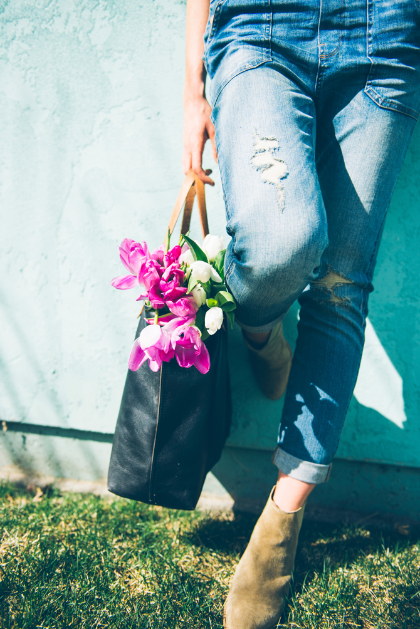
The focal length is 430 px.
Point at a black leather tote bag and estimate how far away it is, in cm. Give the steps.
Location: (173, 413)
Edges: (158, 503), (203, 186)
Size in the image = √((203 − 158)² + (503 − 186)²) = 320 px
Physical size ≈ 64.5 cm
Depth = focal length × physical size / size in the image = 430 × 64.5 / 320 = 86.7 cm
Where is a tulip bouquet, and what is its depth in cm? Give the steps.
Location: (177, 299)
Edges: (177, 362), (182, 235)
Size in the image = √((182 − 177)² + (362 − 235)²) = 127 px
Physical size ≈ 22.5 cm
Depth = focal length × physical size / size in the image = 430 × 22.5 / 127 = 76.2 cm
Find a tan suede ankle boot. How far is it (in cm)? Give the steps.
Location: (271, 363)
Edges: (272, 399), (273, 328)
Size in the image = √((273 − 272)² + (399 − 328)²) = 71 px
Physical size ≈ 17.4 cm
Depth = focal length × physical size / size in the image = 430 × 17.4 / 71 = 105.4 cm
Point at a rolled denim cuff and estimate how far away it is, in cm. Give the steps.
Location: (300, 468)
Edges: (273, 457), (328, 477)
Size in the image = √((328 − 273)² + (477 − 457)²) = 59 px
Physical size ≈ 11.8 cm
Depth = focal length × physical size / size in the image = 430 × 11.8 / 59 = 86.0 cm
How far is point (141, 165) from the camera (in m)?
1.130
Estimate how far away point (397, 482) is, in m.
1.159
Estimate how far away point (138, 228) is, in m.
1.153
